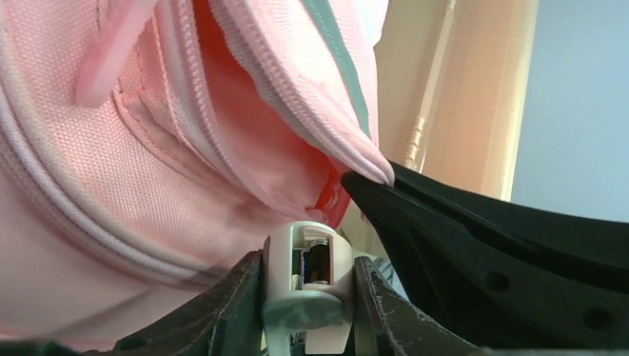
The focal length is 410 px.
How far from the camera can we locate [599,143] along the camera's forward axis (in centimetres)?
68.0

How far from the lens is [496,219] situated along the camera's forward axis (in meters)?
0.154

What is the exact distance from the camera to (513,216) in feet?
0.503

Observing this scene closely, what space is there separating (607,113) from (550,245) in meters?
0.685

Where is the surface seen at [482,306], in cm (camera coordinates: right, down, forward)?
(6.6, 5.0, 15.5)

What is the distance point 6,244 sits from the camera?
0.338 ft

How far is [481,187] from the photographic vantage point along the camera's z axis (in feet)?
1.392

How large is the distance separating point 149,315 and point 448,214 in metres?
0.119

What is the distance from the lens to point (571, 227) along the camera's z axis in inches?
5.58

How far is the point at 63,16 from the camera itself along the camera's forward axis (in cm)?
9.4

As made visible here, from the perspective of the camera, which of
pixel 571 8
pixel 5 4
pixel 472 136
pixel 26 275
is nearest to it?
pixel 5 4

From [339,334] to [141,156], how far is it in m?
0.083

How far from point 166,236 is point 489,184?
37.6 centimetres

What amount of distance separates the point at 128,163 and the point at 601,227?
0.503ft

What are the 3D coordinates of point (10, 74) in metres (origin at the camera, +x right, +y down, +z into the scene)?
(-0.065, -0.022, 0.090)

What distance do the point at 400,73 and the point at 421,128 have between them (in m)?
0.101

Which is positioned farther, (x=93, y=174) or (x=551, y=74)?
(x=551, y=74)

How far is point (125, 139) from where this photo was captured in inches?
4.35

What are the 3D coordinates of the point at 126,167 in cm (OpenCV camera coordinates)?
(-5.0, -0.3, 11.2)

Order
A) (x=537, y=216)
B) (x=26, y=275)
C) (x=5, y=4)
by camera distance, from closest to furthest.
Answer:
1. (x=5, y=4)
2. (x=26, y=275)
3. (x=537, y=216)

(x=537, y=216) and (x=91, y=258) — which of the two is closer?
(x=91, y=258)

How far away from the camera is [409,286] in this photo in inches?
7.39

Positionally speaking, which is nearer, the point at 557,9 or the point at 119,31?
the point at 119,31
